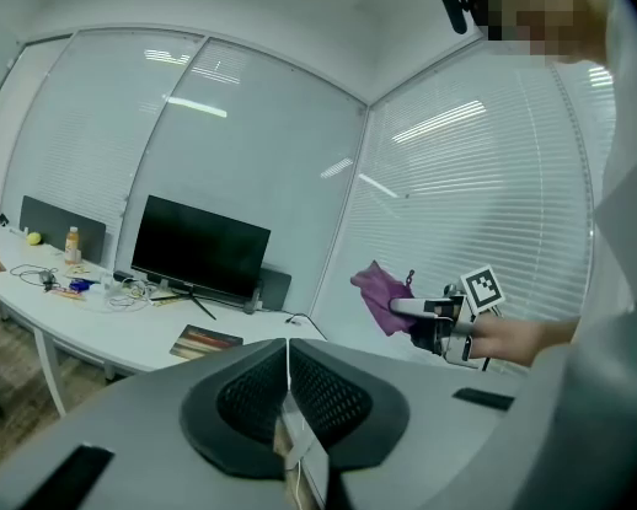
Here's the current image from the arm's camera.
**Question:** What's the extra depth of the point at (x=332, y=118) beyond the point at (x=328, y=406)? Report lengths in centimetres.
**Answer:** 105.5

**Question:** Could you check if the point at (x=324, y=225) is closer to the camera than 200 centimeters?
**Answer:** Yes.

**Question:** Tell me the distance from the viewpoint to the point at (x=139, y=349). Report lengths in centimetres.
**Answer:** 36.1

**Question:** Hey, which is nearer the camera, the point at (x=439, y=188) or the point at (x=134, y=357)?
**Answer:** point at (x=134, y=357)

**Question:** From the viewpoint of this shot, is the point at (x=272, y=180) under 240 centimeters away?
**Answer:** Yes.

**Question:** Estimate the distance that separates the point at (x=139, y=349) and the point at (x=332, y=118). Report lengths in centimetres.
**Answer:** 159.2

